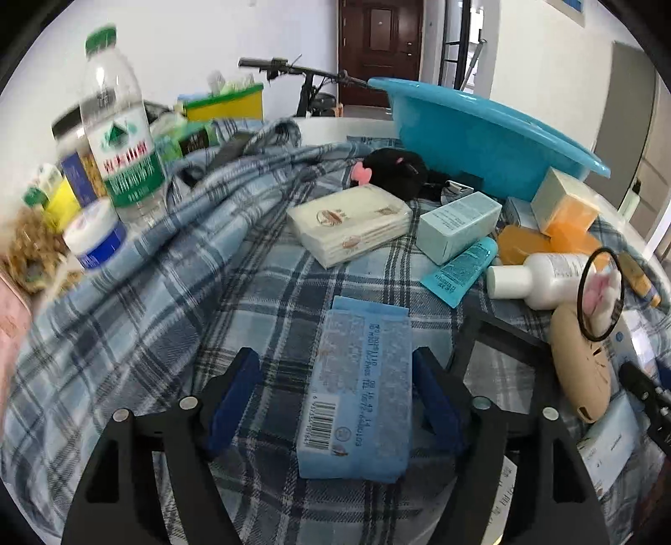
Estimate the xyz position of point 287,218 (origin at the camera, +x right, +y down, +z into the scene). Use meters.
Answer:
(-0.036, -0.048, 0.185)

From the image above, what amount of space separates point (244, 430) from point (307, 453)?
4.3 cm

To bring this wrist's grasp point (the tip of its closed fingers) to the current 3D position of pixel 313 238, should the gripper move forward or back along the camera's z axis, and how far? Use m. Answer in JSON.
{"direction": "forward", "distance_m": 0.030}

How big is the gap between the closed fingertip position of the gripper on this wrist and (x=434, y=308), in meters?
0.07

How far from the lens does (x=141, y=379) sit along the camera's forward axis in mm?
91

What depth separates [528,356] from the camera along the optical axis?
0.391 feet

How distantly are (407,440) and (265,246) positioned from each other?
156 mm

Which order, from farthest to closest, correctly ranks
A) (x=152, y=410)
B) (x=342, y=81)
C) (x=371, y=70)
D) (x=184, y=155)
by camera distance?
(x=371, y=70), (x=342, y=81), (x=184, y=155), (x=152, y=410)

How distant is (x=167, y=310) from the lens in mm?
111

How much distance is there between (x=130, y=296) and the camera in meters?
0.15

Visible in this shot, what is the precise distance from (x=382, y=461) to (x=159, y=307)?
12.4 centimetres

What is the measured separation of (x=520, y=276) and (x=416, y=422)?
0.360 feet

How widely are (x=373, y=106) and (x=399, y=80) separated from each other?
3910 millimetres

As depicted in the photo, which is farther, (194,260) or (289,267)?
(289,267)

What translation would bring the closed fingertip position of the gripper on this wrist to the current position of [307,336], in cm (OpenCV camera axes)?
(-1.5, -0.6, 0.7)

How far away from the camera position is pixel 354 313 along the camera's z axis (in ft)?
0.38

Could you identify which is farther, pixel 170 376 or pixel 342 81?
pixel 342 81

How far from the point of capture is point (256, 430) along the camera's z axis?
0.337 ft

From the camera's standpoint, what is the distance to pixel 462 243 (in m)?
0.16

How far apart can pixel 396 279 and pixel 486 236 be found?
0.273 ft

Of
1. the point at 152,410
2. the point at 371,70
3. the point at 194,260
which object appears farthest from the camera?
the point at 371,70

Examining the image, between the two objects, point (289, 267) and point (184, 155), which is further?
point (184, 155)

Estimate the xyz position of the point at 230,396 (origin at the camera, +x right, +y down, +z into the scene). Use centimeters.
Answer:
(-3.6, 3.9, 7.7)

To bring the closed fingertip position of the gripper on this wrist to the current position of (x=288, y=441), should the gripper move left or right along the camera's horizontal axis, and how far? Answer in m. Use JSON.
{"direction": "left", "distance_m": 0.021}

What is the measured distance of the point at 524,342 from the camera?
0.12 meters

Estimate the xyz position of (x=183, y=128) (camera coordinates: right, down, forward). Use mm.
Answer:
(-222, -227, 280)

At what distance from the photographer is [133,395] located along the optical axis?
0.283ft
